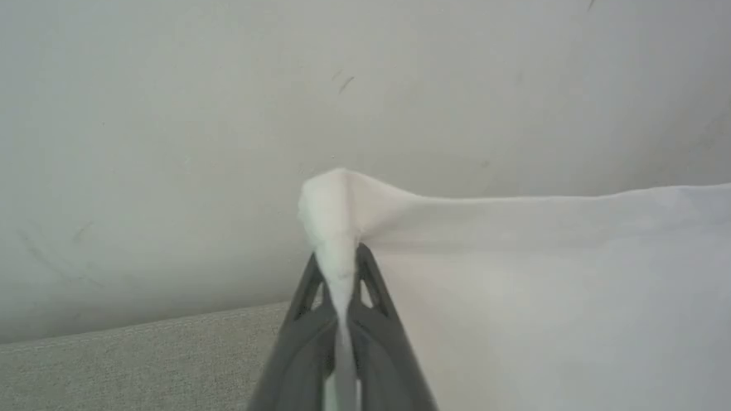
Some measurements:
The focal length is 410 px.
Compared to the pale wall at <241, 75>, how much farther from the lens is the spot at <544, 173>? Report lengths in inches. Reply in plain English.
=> The spot at <544, 173> sits 5.4 in further back.
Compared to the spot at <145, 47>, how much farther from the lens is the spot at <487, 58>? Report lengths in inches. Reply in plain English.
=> The spot at <487, 58> sits 2.3 in further back.
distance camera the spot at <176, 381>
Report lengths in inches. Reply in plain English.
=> 9.8 in.
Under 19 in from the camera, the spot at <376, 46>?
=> Yes.
